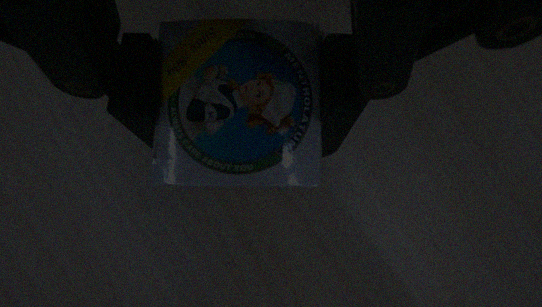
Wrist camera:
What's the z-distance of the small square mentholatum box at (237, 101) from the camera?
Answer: 0.077 m
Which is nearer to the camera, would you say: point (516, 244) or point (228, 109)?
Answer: point (228, 109)
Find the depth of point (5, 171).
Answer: 0.137 m
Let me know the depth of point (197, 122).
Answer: 0.077 m
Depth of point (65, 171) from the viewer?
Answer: 0.137 m
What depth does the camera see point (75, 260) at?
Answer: 0.134 m
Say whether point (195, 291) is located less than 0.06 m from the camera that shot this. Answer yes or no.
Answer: no
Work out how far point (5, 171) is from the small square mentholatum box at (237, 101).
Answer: 0.137 m
